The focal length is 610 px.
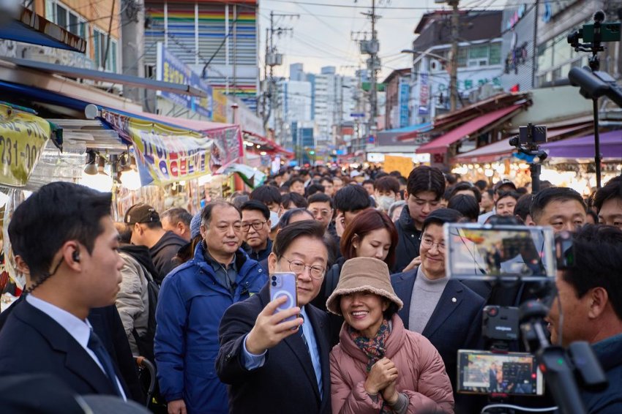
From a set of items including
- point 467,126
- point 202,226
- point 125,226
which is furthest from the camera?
point 467,126

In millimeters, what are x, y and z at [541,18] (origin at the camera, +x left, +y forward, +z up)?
(-9187, 24344, 7498)

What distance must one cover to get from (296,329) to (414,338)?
2.99ft

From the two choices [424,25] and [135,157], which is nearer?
[135,157]

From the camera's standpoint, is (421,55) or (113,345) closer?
(113,345)

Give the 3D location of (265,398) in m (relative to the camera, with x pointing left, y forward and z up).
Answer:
(0.20, 2.78, -0.87)

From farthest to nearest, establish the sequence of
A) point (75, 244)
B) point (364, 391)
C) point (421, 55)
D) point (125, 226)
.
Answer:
point (421, 55), point (125, 226), point (364, 391), point (75, 244)

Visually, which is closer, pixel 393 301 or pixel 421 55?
pixel 393 301

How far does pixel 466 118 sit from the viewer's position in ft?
79.2

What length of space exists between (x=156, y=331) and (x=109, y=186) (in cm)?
292

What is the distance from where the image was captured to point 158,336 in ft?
13.5

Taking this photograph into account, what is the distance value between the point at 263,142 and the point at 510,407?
24.0m

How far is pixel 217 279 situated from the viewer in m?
4.27

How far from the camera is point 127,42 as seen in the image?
45.6 ft

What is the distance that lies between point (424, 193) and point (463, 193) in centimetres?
128

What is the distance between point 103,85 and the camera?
12.1 metres

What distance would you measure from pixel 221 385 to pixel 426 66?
57537mm

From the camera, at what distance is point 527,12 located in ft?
88.8

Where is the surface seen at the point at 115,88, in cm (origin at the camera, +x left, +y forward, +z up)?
(412, 1293, 250)

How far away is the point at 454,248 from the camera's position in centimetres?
153

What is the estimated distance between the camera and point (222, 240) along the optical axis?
174 inches

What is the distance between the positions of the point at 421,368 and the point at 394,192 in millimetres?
7476

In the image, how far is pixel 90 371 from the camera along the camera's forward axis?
2043 millimetres
